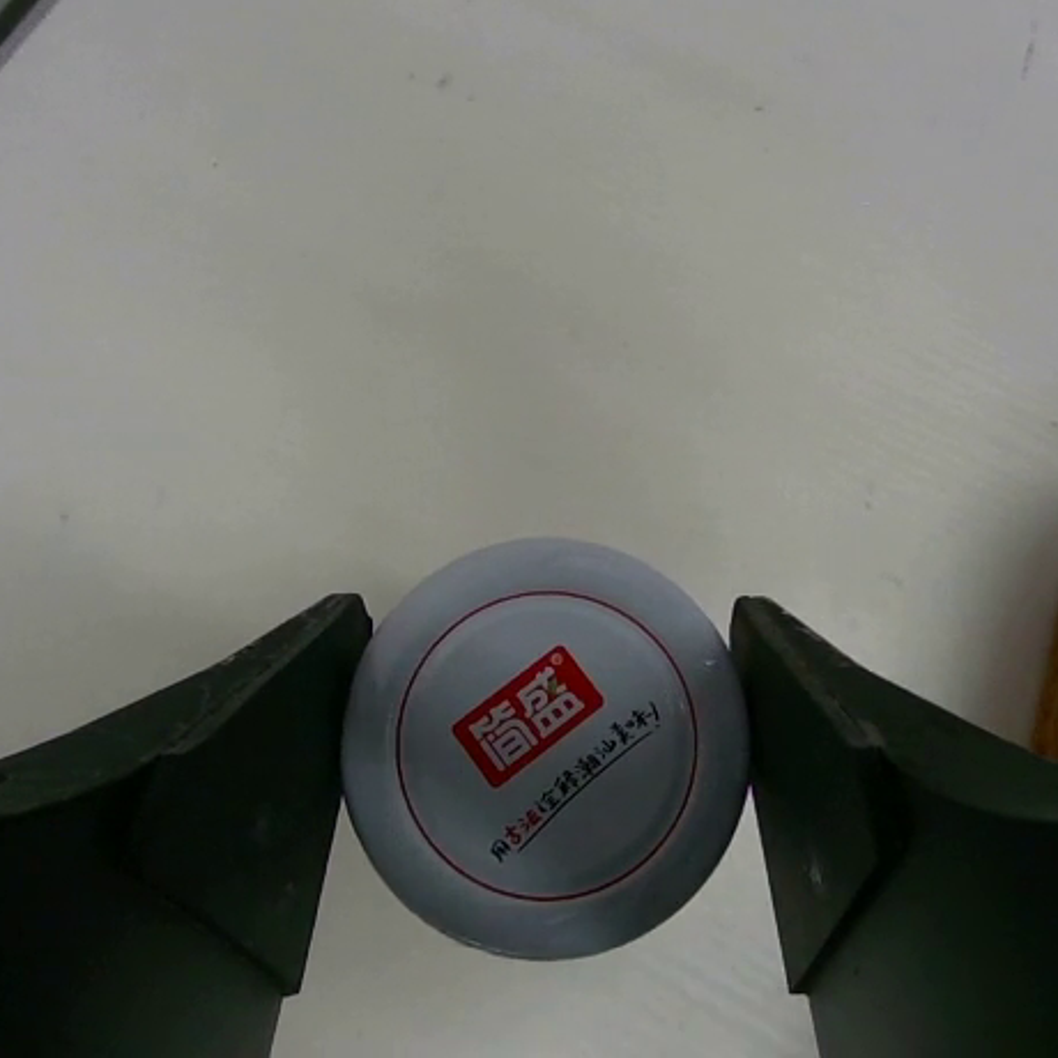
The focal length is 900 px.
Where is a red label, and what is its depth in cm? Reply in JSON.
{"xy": [550, 700], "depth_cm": 12.9}
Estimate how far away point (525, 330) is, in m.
0.272
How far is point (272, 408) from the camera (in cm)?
26.2
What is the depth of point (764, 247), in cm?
28.3
